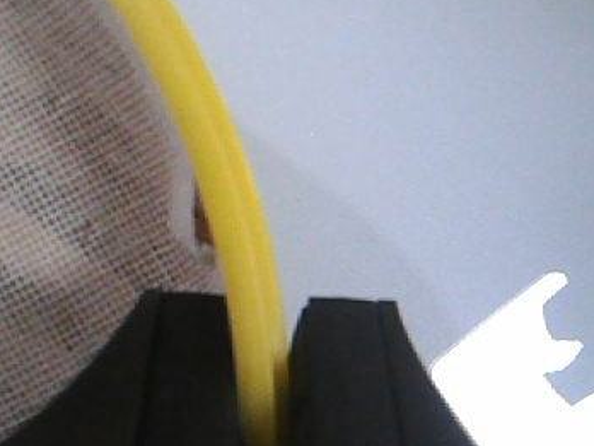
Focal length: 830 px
Question: how far away is the spot at <540, 81> from the camera in this shot
Use centimetres. Answer in JSON.
Answer: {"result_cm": 25.9}

Question: If you measured from the camera, would the spot at <255, 395> or the spot at <284, 142> be closer? Answer in JSON.
Answer: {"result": "spot at <255, 395>"}

Question: Going by depth from the camera, is the spot at <512, 299> the nearer one relative to the spot at <147, 21>? Answer in JSON.
Answer: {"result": false}

Question: Q: distance between the spot at <512, 299> and the spot at <284, 142> in centimetres? Answer in JSON.
Answer: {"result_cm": 8.1}

Question: Measure the straight-line distance from the spot at <154, 340> to the spot at <147, 21>. Use centimetres. Answer in JSON.
Answer: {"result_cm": 3.9}

Question: How far is the spot at <362, 393> from where the picture was taken in centimetres? Answer in JSON.
Answer: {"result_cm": 9.5}

Question: Estimate the distance that separates the spot at <362, 393> and the spot at <540, 81>. Use centimetres. Answer in JSON.
Answer: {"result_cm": 18.8}

Question: Depth to the spot at <154, 340>, please. Use centimetres. Answer in JSON.
Answer: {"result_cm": 10.2}

